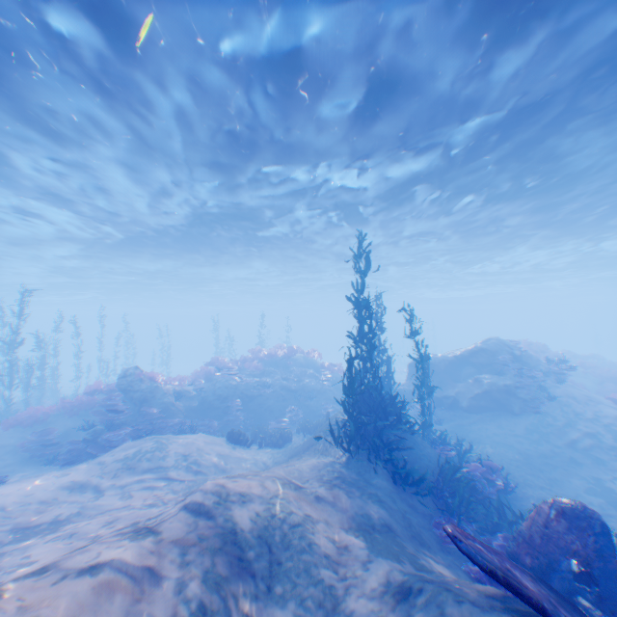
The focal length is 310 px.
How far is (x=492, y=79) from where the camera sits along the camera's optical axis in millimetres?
9391

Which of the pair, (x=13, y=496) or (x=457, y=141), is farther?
(x=457, y=141)

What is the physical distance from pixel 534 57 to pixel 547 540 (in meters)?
11.8

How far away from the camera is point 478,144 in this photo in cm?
1256

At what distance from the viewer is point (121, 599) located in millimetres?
3062

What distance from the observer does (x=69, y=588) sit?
2947mm

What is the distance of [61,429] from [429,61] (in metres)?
20.5

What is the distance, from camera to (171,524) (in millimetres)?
4133

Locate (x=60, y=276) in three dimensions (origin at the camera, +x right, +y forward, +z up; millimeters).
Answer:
(-28038, 34844, 3648)

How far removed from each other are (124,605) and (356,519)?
13.3 feet

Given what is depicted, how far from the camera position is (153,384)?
15.8 metres

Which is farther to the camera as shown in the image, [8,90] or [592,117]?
[592,117]

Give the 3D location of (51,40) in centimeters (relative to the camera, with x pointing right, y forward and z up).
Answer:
(-652, 783, 682)

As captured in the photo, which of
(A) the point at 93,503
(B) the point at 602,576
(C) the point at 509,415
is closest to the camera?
(B) the point at 602,576

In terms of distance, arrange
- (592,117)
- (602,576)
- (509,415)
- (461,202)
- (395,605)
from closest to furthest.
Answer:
(395,605) → (602,576) → (592,117) → (509,415) → (461,202)

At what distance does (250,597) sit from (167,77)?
1202cm

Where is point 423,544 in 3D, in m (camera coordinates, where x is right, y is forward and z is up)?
(2.45, 6.56, -5.01)

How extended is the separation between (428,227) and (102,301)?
189ft

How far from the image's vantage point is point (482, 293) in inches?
2317

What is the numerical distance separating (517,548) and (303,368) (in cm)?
1752

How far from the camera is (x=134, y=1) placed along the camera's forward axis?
6996mm

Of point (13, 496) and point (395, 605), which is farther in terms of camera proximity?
point (13, 496)

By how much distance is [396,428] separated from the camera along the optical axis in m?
9.99
